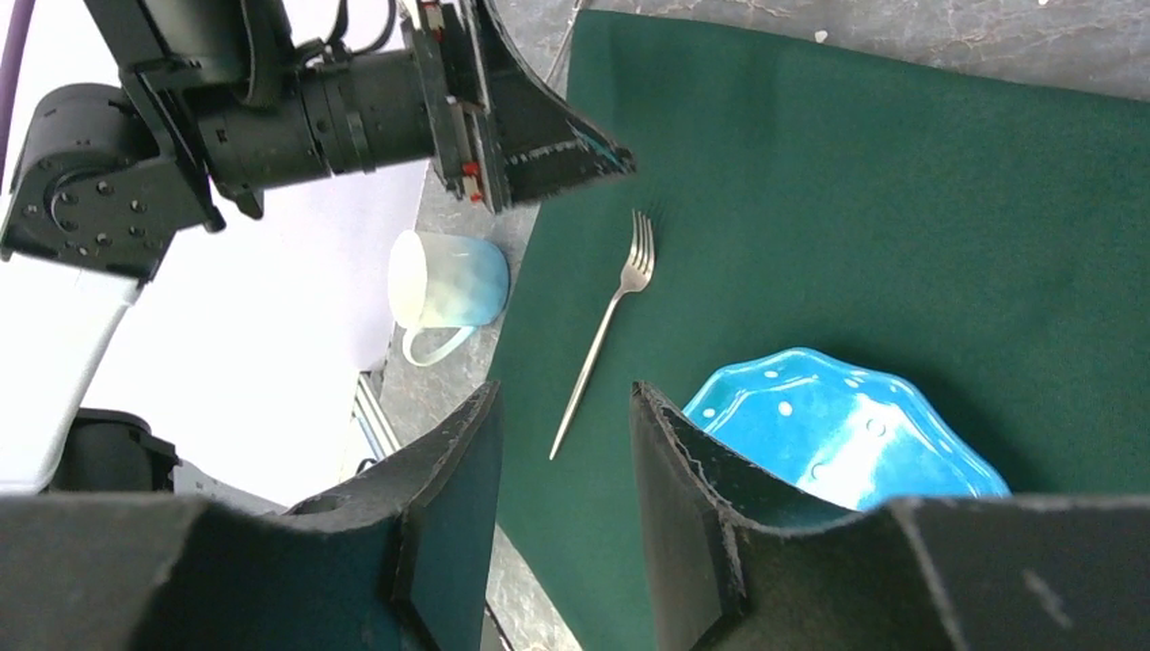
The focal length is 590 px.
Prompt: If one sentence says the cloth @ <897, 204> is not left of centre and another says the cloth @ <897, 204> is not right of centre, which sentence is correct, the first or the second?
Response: The first

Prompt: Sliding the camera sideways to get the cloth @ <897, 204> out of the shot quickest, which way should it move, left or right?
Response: Left

